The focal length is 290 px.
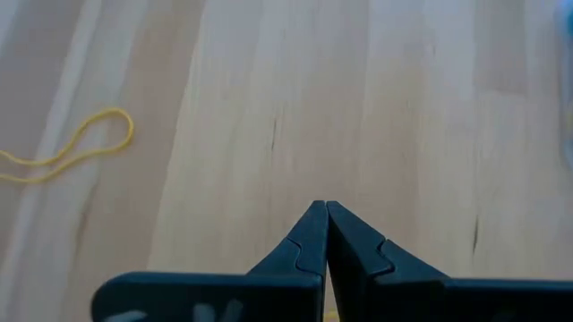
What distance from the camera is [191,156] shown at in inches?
8.46

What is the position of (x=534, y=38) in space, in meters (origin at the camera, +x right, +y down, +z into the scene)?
(0.220, -0.113, 0.258)

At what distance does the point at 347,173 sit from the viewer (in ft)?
0.73

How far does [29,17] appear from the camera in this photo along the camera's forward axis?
0.742 feet

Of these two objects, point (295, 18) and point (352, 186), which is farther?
point (295, 18)

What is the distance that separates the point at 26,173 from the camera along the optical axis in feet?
0.67

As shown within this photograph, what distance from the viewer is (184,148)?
216 millimetres

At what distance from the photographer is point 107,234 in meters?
0.20

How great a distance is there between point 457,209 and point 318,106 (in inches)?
5.29

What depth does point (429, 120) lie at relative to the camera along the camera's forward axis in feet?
0.77

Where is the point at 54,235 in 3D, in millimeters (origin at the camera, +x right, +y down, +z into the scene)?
(-161, 49, 197)

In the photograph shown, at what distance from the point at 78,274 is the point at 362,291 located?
0.21m

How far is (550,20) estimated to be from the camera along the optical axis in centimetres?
26.3

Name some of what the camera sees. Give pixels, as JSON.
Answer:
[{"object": "yellow rubber band", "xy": [66, 156]}]

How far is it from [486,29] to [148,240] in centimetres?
32.9

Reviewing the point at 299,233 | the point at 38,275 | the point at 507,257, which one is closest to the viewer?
the point at 299,233

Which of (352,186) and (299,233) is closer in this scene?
(299,233)

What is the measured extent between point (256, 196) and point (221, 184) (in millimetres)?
27
